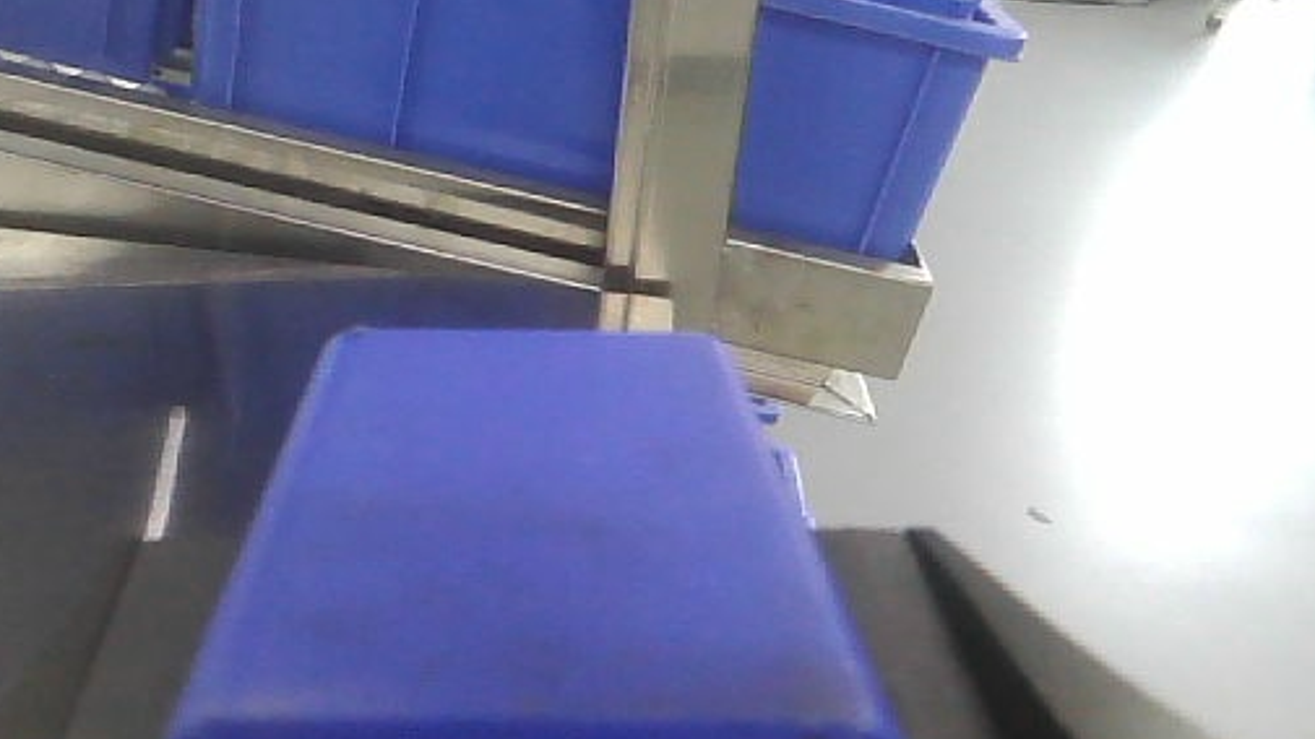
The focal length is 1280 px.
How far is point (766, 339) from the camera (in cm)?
76.4
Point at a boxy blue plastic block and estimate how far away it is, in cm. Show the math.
Location: (532, 675)
Endpoints: (209, 634), (852, 634)
Size in pixels = 852 - 209 = 643 px
True size: about 3.8 cm
Distance from the camera = focal length * true size / size in pixels = 1280 * 3.8 / 643 = 7.6 cm
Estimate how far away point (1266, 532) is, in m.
1.866
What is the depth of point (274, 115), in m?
0.770
